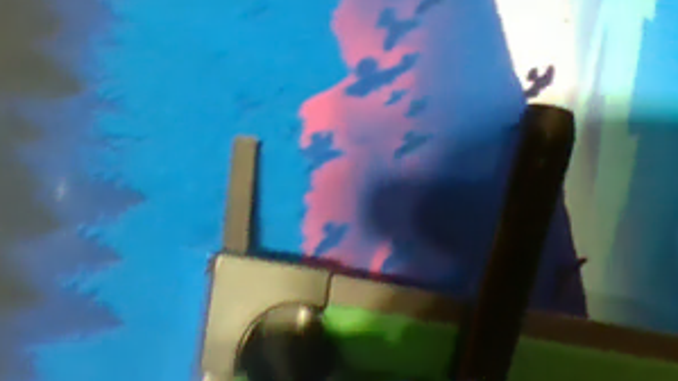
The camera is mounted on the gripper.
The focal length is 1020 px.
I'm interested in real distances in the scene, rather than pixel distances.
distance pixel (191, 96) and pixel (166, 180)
3.5 centimeters
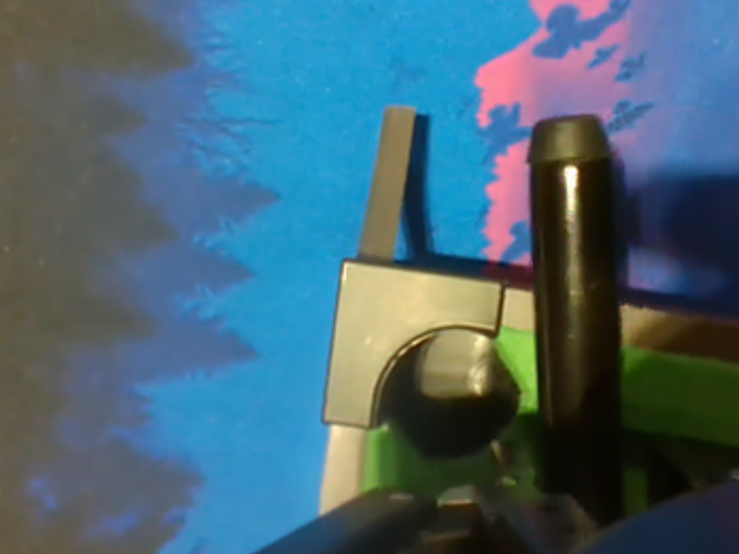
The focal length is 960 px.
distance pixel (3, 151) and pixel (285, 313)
9.9 centimeters
